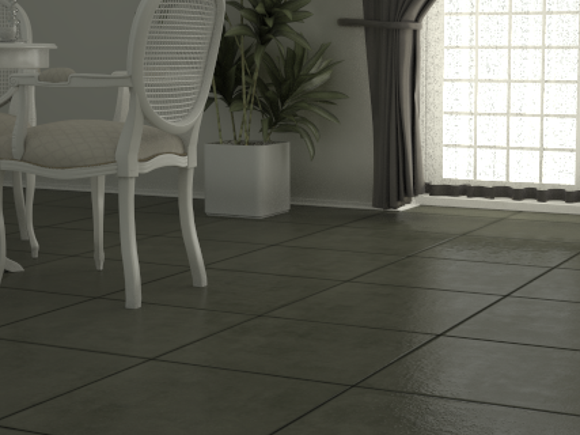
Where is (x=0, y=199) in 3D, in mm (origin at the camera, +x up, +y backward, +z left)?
(61, -3941, 938)

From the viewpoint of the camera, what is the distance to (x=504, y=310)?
3.73 metres

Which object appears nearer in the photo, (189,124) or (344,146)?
(189,124)

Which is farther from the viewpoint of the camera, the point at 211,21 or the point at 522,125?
the point at 522,125

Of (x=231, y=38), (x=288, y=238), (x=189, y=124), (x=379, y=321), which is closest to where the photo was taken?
(x=379, y=321)

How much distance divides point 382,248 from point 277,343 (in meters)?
1.67

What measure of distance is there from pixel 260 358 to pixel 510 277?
4.60 feet

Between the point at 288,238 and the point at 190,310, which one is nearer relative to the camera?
the point at 190,310

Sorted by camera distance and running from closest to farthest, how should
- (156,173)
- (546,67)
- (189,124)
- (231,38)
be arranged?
1. (189,124)
2. (546,67)
3. (231,38)
4. (156,173)

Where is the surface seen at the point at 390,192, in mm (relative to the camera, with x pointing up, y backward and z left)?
(121, -5720, -482)

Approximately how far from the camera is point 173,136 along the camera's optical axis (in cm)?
401

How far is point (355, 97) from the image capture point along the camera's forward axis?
6136 millimetres

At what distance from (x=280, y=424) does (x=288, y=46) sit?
391cm

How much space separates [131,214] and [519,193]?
2462 millimetres

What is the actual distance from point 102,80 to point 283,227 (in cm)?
196

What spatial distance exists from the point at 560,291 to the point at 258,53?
2.13 metres

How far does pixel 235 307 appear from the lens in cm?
380

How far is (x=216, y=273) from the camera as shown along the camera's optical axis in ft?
14.4

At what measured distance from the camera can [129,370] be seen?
3070mm

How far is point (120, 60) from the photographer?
22.3 feet

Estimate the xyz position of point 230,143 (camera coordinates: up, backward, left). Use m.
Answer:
(0.37, -6.06, 0.30)

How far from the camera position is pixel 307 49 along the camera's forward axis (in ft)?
18.7

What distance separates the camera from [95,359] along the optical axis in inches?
125
